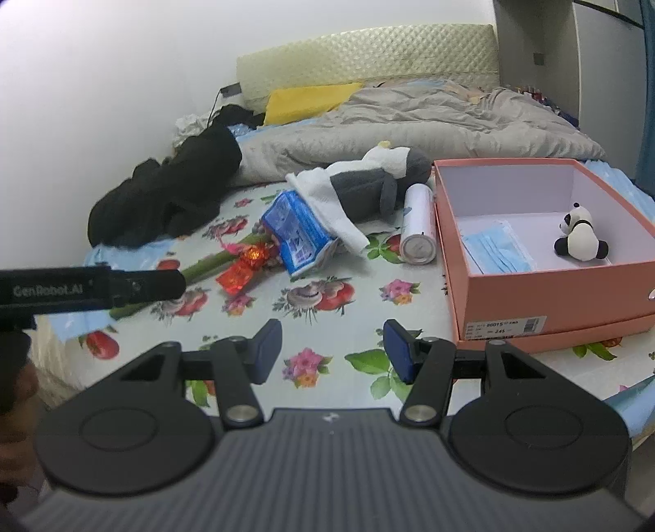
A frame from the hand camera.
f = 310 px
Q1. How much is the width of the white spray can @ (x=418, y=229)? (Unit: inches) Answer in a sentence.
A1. The white spray can @ (x=418, y=229) measures 2.1 inches across.

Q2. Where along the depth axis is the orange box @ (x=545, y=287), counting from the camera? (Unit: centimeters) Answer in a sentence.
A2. Looking through the camera, the orange box @ (x=545, y=287) is about 23.7 centimeters away.

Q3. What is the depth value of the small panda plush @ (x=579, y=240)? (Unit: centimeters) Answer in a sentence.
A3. The estimated depth of the small panda plush @ (x=579, y=240) from the camera is 36.4 centimeters.

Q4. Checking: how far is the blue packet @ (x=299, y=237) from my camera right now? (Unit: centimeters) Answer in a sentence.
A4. The camera is separated from the blue packet @ (x=299, y=237) by 51.9 centimeters.

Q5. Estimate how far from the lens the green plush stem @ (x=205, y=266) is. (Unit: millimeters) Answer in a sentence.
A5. The z-distance from the camera to the green plush stem @ (x=205, y=266) is 556 millimeters.

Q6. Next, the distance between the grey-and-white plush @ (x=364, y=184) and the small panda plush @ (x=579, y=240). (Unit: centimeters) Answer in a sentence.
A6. As the crow flies, the grey-and-white plush @ (x=364, y=184) to the small panda plush @ (x=579, y=240) is 39.5 centimeters.

